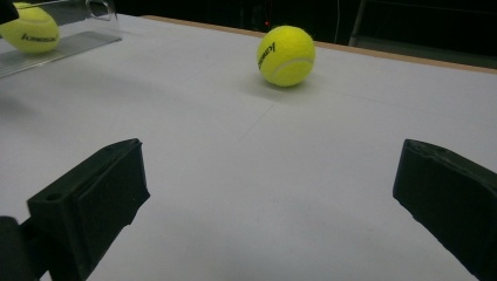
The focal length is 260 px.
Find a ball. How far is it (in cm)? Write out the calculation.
Position in the image: (286, 55)
Edges: (278, 86), (293, 25)
Size in pixels = sqrt((293 - 278)^2 + (86 - 25)^2) = 63 px
Real size: about 6.4 cm
Depth = focal length * real size / size in pixels = 260 * 6.4 / 63 = 26.4 cm
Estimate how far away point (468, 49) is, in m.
1.174
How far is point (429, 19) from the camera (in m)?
1.184
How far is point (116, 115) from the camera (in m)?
0.250
